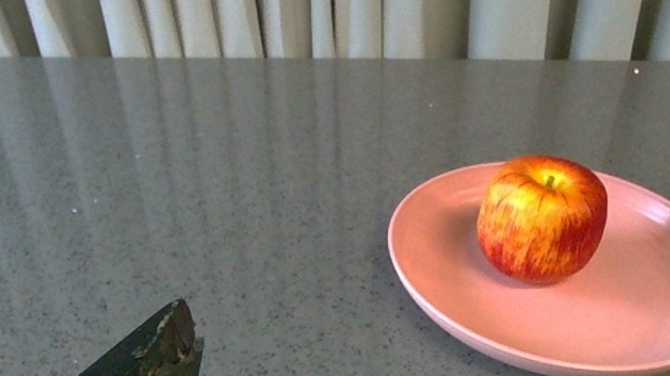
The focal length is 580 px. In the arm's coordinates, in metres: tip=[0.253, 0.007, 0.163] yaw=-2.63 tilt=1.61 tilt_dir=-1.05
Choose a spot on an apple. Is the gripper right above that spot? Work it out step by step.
Apple: pixel (542, 218)
Where the gripper would land: below the picture
Gap right in the picture ~ 0.080 m
Gap up in the picture ~ 0.180 m
Picture right, in the arm's axes = (cos(yaw), sin(yaw)) = (cos(-2.63), sin(-2.63)) = (-0.872, -0.490)
Picture up, in the arm's axes = (-sin(yaw), cos(yaw)) = (0.490, -0.872)
Move = gap right * picture right + gap up * picture up = 0.080 * (-0.872, -0.490) + 0.180 * (0.490, -0.872) = (0.018, -0.196) m
New position = tip + move = (0.253, 0.007) + (0.018, -0.196) = (0.271, -0.189) m
Distance to move = sqrt(0.018**2 + (-0.196)**2) = 0.197 m
Lined up (within 0.02 m)? 0.197 >= 0.02, so no
